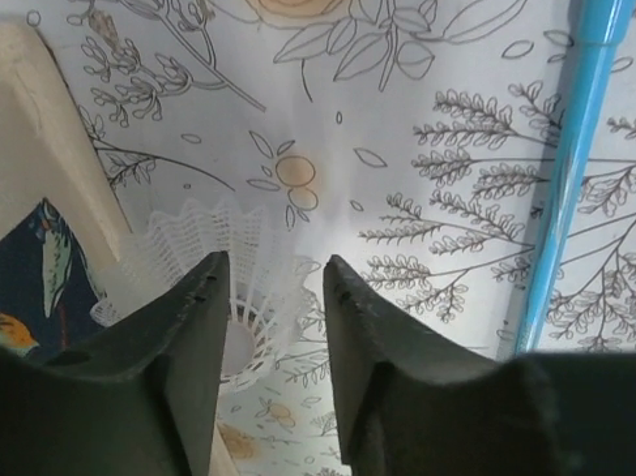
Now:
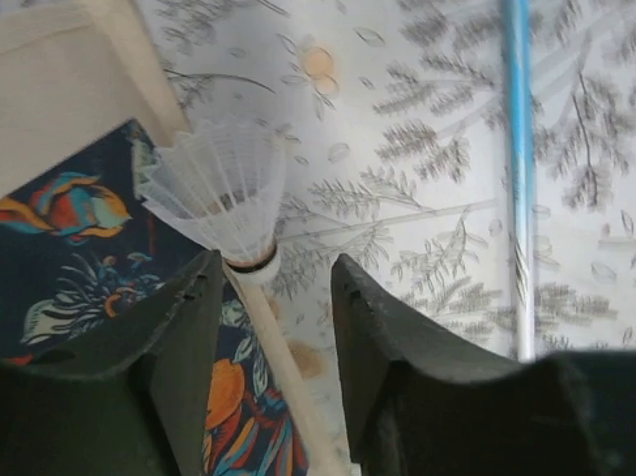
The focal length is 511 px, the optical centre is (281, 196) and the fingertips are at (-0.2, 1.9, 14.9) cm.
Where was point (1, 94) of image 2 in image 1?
out of view
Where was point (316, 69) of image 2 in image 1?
[294, 179]
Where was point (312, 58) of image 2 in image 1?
[291, 165]
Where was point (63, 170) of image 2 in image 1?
out of view
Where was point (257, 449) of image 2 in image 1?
out of view
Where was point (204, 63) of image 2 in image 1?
[144, 140]
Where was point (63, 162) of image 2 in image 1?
out of view
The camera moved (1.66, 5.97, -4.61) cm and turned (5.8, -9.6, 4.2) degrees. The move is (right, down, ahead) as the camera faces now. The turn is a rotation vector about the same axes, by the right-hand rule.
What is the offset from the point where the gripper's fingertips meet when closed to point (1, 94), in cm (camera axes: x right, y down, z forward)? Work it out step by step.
Same point in image 1: out of view, so can't triangulate
Depth by eye ≈ 18.3 cm
Right of the camera = (x - centre x) * depth / focal length = (1 - 281) * 18.3 / 511 = -10.0 cm
Down from the camera = (y - centre y) * depth / focal length = (94 - 196) * 18.3 / 511 = -3.7 cm
From the fingertips = (right, down, depth) - fingertips = (-10.0, -3.7, 18.3) - (-0.2, 1.9, 14.9) = (-9.8, -5.6, 3.4) cm
Between the fingers? no
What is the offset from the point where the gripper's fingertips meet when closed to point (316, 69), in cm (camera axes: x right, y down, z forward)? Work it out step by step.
Same point in image 1: (294, 179)
Lens distortion: small
Without the rotation = (294, 179) rotated by (-5.8, 9.6, -4.2) degrees = (382, 227)
Disparity in y = 227 - 69 = 158 px
Pixels from centre = 227 - 196 = 31 px
Depth = (focal length * move down - pixels from centre * move ahead) / disparity = (511 * 5.97 - 31 * (-4.61)) / 158 = (3050.67 - (-142.91)) / 158 = 3193.58 / 158 = 20.2 cm
Right of the camera = (x - centre x) * depth / focal length = (316 - 281) * 20.2 / 511 = 1.4 cm
Down from the camera = (y - centre y) * depth / focal length = (69 - 196) * 20.2 / 511 = -5.0 cm
From the fingertips = (right, down, depth) - fingertips = (1.4, -5.0, 20.2) - (-0.2, 1.9, 14.9) = (1.6, -6.9, 5.3) cm
Between the fingers? no
